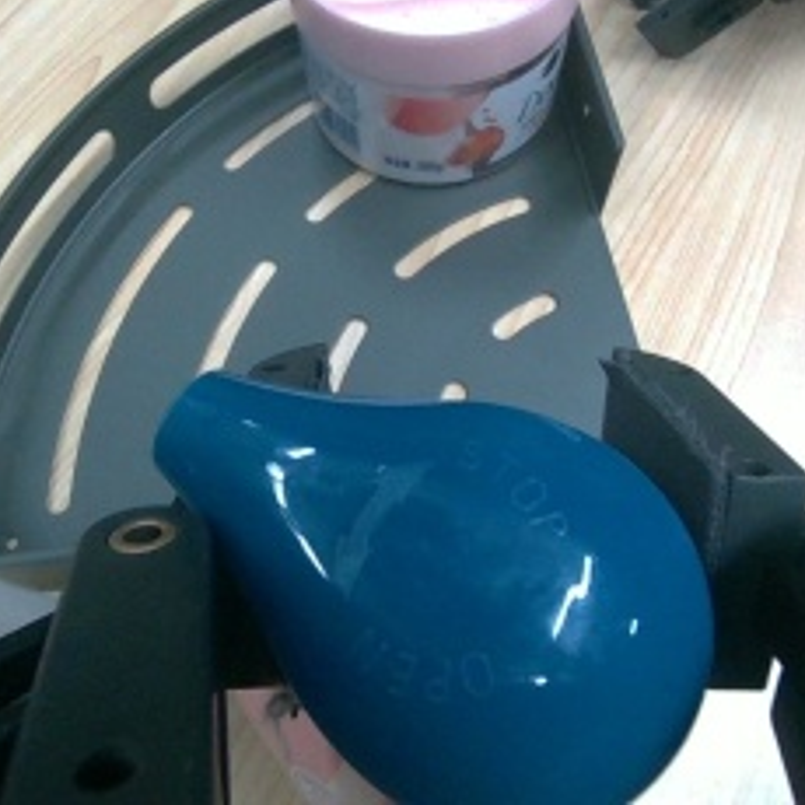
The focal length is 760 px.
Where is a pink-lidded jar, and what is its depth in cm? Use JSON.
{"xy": [439, 54], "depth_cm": 22.0}
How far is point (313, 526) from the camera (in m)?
0.077
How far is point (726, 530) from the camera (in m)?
0.078
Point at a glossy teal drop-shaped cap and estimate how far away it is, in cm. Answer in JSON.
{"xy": [446, 579], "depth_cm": 7.2}
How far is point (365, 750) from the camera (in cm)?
7.3
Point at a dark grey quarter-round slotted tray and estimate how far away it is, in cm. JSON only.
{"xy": [110, 316], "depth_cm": 26.4}
